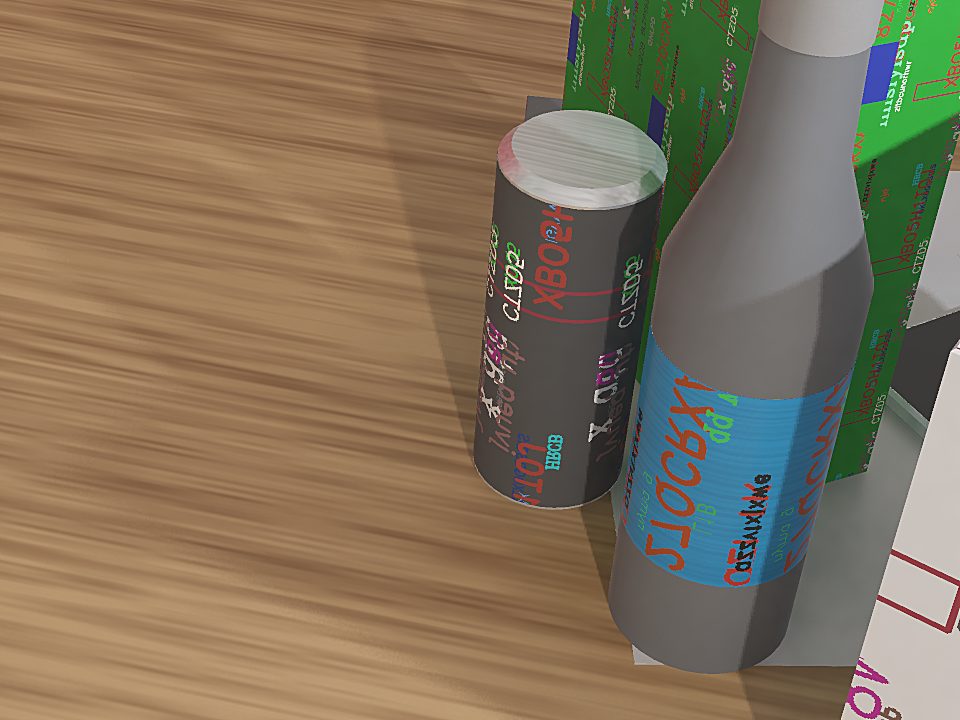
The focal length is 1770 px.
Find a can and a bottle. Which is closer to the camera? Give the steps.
Can: at (565, 305), depth: about 55.2 cm
Bottle: at (750, 355), depth: about 47.9 cm
Depths: 47.9 < 55.2
Closer to the camera: bottle
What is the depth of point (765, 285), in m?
0.469
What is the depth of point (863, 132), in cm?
53.0
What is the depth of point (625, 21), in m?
0.616
